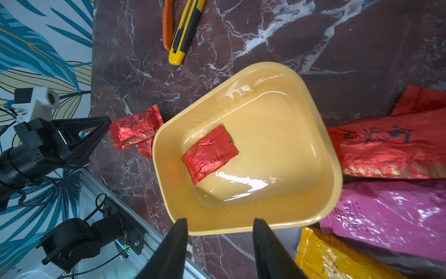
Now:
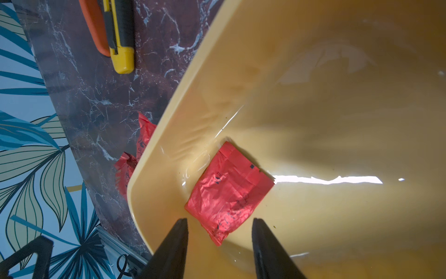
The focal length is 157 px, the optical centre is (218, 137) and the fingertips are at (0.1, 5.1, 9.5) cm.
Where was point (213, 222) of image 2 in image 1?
[199, 165]
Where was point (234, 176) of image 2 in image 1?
[219, 144]
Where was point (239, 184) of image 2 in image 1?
[220, 148]
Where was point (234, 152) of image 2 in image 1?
[223, 132]
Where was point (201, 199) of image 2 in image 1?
[197, 150]
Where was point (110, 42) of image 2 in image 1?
[174, 45]
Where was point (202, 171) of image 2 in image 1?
[200, 138]
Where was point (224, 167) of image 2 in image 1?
[215, 137]
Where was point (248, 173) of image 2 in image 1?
[227, 144]
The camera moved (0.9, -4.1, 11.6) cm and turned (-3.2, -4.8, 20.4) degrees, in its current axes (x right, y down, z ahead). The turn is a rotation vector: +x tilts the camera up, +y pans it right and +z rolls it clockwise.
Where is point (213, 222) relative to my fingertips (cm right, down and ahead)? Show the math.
Same point in image 1: (199, 165)
Lens distortion: small
Corrected for the turn = (199, 165) rotated by (3.2, 4.8, -20.4) degrees = (221, 159)
Shift in y = 159 − 222 = -63 px
Pixels from centre = 159 − 137 = 22 px
Depth = (focal length × move down − pixels from centre × move ahead) / shift = (157 × (-4.1) − 22 × 11.6) / (-63) = (-643.7 − 255.2) / (-63) = -898.9 / (-63) = 14.3 cm
Right of the camera ≈ -0.5 cm
Down from the camera ≈ 7.3 cm
From the fingertips = (right, down, depth) − fingertips = (-0.5, 7.3, 14.3) − (0.1, 5.1, 9.5) = (-0.6, 2.2, 4.8) cm
Would closing now pinch that exact spot? no
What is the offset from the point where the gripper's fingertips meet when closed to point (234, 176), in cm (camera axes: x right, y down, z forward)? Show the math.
Same point in image 1: (219, 144)
Lens distortion: small
Corrected for the turn = (219, 144) rotated by (3.2, 4.8, -20.4) degrees = (233, 132)
Shift in y = 132 − 176 = -44 px
Pixels from centre = 132 − 137 = -5 px
Depth = (focal length × move down − pixels from centre × move ahead) / shift = (157 × (-4.1) − (-5) × 11.6) / (-44) = (-643.7 − (-58)) / (-44) = -585.7 / (-44) = 13.3 cm
Right of the camera ≈ 1.3 cm
Down from the camera ≈ 3.1 cm
From the fingertips = (right, down, depth) − fingertips = (1.3, 3.1, 13.3) − (0.1, 5.1, 9.5) = (1.2, -2.0, 3.8) cm
Would closing now pinch that exact spot? no
